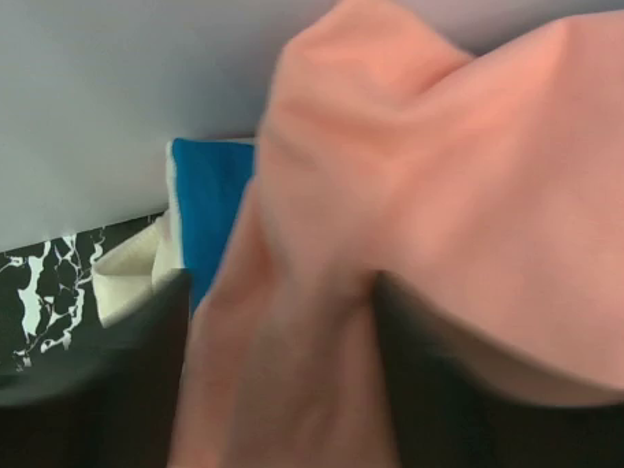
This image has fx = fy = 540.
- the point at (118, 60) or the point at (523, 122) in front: The point at (118, 60).
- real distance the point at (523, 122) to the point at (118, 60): 12.2 centimeters.
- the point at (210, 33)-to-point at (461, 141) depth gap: 2.2 centimeters.
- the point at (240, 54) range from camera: 15.5 centimeters.
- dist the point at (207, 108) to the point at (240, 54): 3.1 centimeters.
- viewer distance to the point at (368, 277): 14.9 centimeters.
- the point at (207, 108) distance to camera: 18.0 centimeters.
